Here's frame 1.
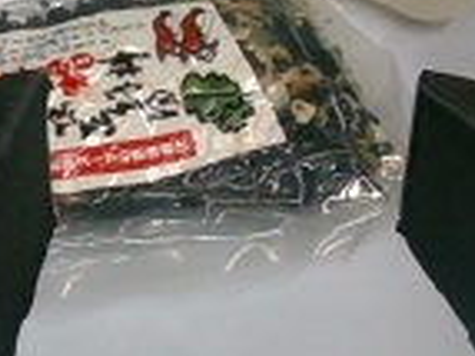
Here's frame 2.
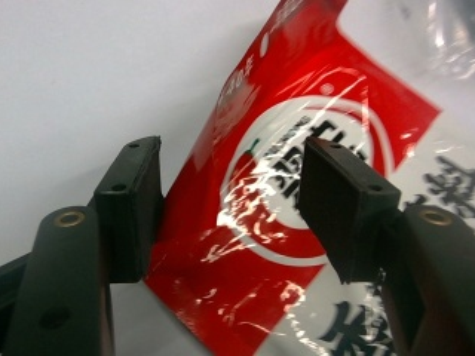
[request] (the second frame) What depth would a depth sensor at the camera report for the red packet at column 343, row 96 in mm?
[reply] I'd estimate 150 mm.
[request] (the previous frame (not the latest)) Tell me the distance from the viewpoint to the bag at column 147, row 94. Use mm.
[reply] It's about 299 mm away.
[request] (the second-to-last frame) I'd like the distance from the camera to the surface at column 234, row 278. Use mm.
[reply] Close to 275 mm.
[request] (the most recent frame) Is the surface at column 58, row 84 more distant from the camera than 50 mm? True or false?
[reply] True
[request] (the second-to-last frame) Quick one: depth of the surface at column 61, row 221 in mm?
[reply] It's 263 mm away.
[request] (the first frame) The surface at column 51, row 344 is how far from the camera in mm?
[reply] It's roughly 246 mm from the lens.
